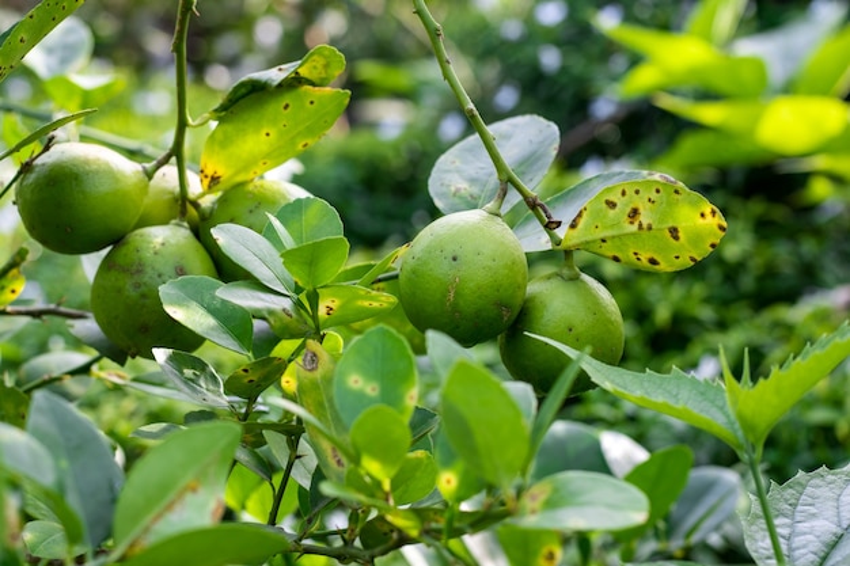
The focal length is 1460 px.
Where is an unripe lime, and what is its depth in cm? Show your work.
Pixel: (463, 277)
Edge pixels: (435, 329), (499, 216)
Apparent span = sqrt((499 - 435)^2 + (329 - 216)^2) = 130 px
Real span ≈ 4.5 cm
Depth = focal length * real span / apparent span = 1460 * 4.5 / 130 = 50.5 cm
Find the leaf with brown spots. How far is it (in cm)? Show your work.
Pixel: (268, 132)
Edge pixels: (201, 170), (348, 91)
Apparent span = sqrt((348 - 201)^2 + (170 - 91)^2) = 167 px
Real span ≈ 6.5 cm
Depth = focal length * real span / apparent span = 1460 * 6.5 / 167 = 56.8 cm
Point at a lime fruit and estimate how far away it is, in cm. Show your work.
Pixel: (141, 285)
Edge pixels: (124, 349), (171, 224)
Apparent span = sqrt((171 - 124)^2 + (349 - 224)^2) = 134 px
Real span ≈ 5.1 cm
Depth = focal length * real span / apparent span = 1460 * 5.1 / 134 = 55.6 cm
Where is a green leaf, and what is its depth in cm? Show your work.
Pixel: (668, 395)
Edge pixels: (535, 335), (742, 433)
Apparent span = sqrt((742 - 535)^2 + (433 - 335)^2) = 229 px
Real span ≈ 7.1 cm
Depth = focal length * real span / apparent span = 1460 * 7.1 / 229 = 45.3 cm
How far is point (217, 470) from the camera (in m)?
0.385
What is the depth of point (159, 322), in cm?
55.8
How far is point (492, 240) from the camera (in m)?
0.514
